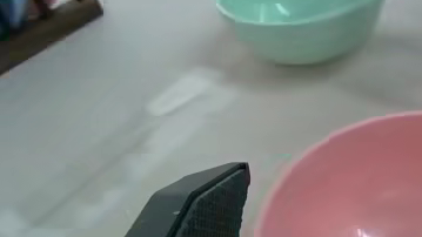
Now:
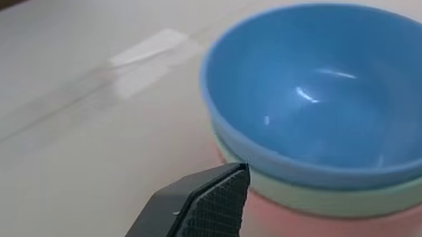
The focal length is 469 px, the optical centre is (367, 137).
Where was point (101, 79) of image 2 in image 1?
[130, 137]
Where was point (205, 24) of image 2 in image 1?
[238, 55]
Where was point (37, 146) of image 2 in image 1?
[63, 232]
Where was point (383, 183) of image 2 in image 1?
moved
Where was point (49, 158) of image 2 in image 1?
out of view
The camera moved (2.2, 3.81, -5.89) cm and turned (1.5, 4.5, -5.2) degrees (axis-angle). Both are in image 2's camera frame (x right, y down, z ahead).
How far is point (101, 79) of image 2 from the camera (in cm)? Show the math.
In image 1: (130, 137)
Lens distortion: small
With the camera's turn undone = (130, 137) rotated by (-1.5, -4.5, 5.2) degrees = (82, 125)
Disparity in y = 125 - 79 = 46 px
Pixels from centre = 125 - 137 = -12 px
Depth = (focal length * move down - pixels from centre * move ahead) / disparity = (469 * 3.81 - (-12) * (-5.89)) / 46 = (1786.89 - 70.68) / 46 = 1716.21 / 46 = 37.3 cm
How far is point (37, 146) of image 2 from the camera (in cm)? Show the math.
In image 1: (63, 232)
Lens distortion: too large to triangulate
Depth by eye ≈ 30.4 cm
